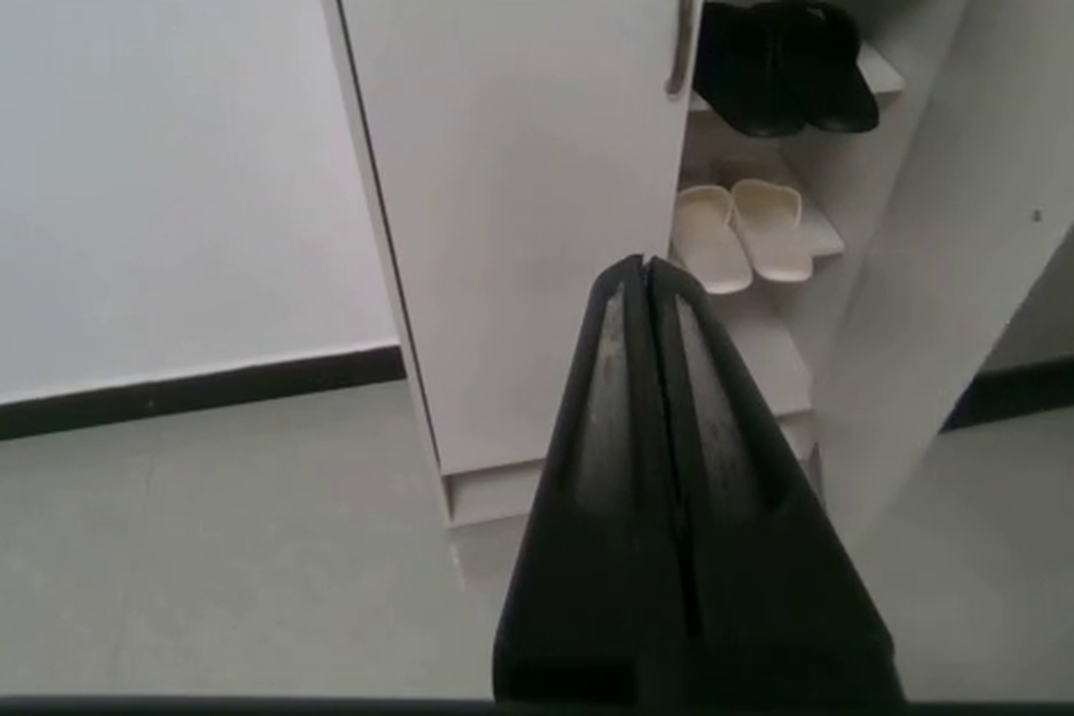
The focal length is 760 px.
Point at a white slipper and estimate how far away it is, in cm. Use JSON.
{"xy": [767, 203], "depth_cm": 99.1}
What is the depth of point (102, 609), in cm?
103.5
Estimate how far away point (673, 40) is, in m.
0.618
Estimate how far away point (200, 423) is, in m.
1.228
